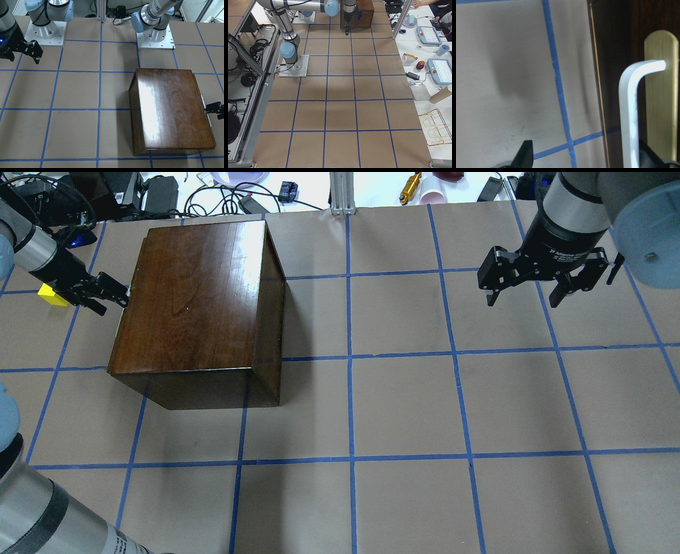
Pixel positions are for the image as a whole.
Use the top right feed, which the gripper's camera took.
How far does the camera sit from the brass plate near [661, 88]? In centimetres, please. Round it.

~14 centimetres

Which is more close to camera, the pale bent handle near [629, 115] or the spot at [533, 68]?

the pale bent handle near [629, 115]

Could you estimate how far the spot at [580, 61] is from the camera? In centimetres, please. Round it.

~26 centimetres

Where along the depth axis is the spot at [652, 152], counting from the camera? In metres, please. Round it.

~0.12 metres

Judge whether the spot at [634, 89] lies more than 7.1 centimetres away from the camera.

yep

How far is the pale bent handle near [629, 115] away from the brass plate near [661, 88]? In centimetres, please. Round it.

~4 centimetres

